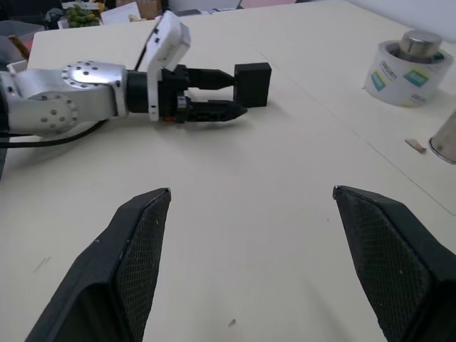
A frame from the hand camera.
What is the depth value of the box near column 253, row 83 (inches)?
14.0 inches.
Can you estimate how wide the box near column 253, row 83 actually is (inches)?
1.8 inches.
